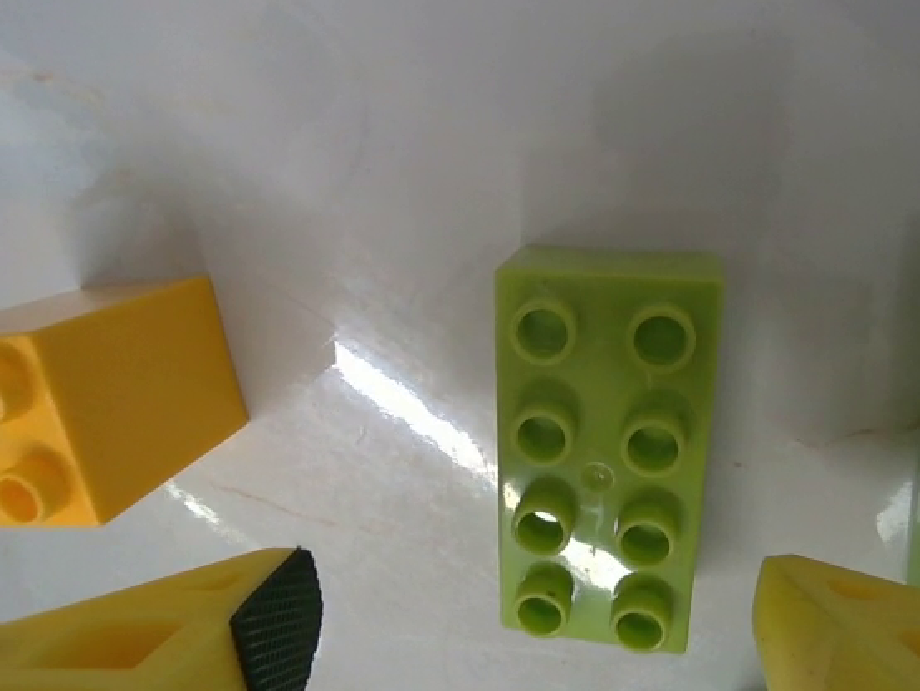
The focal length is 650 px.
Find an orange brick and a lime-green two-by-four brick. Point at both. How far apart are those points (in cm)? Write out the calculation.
Orange brick: at (108, 387), depth ≈ 10.2 cm
Lime-green two-by-four brick: at (606, 445), depth ≈ 9.7 cm
Difference across the image ≈ 7.8 cm
Depth difference = 10.2 − 9.7 = 0.5 cm
Distance = √(difference across the image² + depth difference²) = √(7.8² + 0.5²) = 7.8 cm
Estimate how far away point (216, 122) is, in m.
0.113
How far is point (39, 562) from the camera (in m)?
0.161
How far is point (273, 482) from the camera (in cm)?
13.7
